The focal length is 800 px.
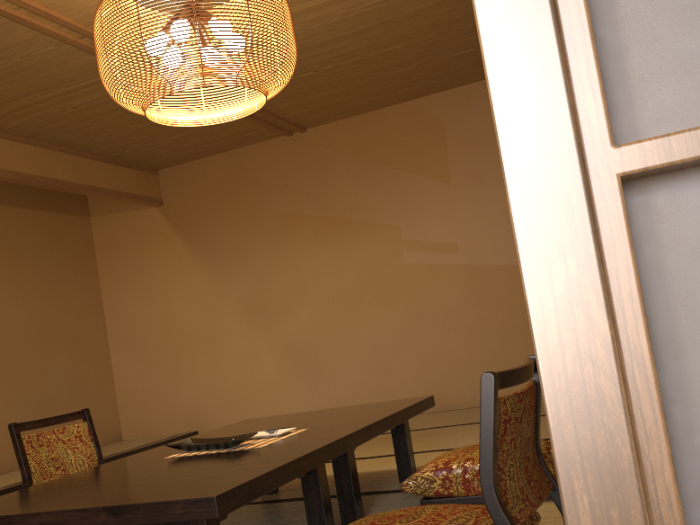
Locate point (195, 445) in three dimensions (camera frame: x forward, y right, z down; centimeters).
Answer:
(284, -56, 66)

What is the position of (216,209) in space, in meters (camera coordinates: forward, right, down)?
(7.10, -1.20, -0.47)

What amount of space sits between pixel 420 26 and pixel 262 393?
3422mm

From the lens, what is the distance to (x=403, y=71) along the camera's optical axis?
5.76m

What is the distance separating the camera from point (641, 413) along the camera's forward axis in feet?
0.82

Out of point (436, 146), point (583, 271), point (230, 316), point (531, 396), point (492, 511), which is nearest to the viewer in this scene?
point (583, 271)

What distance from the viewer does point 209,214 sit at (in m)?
7.12

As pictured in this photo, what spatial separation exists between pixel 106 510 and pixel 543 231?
191 cm

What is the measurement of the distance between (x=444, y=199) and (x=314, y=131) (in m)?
1.28

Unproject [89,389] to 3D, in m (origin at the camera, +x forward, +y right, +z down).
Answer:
(7.09, -2.35, 1.15)

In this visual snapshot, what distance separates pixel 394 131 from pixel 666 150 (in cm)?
637

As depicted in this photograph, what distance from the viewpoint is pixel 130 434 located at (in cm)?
735

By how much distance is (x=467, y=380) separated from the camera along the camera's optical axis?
20.5 feet

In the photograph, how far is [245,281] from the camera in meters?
6.97

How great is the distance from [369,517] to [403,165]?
4.51 meters

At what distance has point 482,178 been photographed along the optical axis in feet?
20.6

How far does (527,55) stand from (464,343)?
611cm

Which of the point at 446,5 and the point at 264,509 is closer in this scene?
the point at 264,509

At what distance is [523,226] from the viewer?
261 millimetres

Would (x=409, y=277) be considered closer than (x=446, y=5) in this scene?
No

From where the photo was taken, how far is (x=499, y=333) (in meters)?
6.18

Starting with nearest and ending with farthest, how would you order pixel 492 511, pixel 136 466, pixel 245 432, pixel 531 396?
pixel 492 511 → pixel 531 396 → pixel 136 466 → pixel 245 432

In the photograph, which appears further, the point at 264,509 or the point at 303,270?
the point at 303,270
